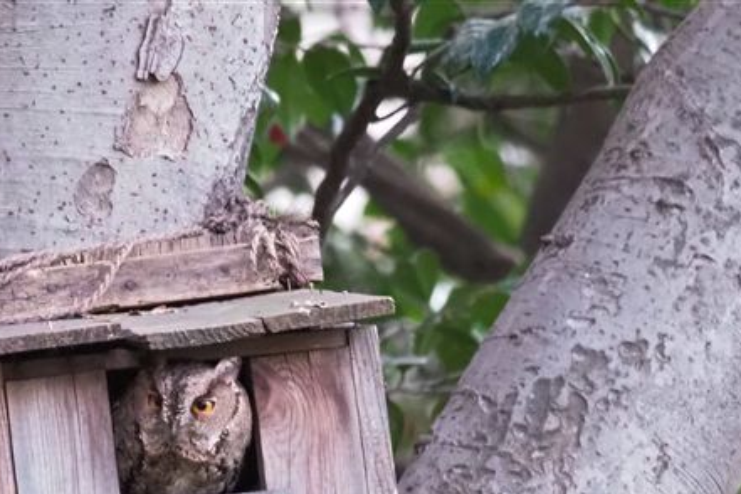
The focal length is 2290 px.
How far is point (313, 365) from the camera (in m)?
1.28
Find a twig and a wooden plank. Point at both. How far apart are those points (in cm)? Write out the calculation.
Twig: pixel (504, 99), depth ≈ 174.4 cm
Wooden plank: pixel (162, 326), depth ≈ 120.7 cm
Offset in the image plane ≈ 30.7 cm
Depth offset = 174.4 - 120.7 = 53.7 cm
Total distance = √(offset in the image plane² + depth offset²) = √(30.7² + 53.7²) = 61.9 cm
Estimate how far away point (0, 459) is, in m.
1.22
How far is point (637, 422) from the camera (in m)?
1.40
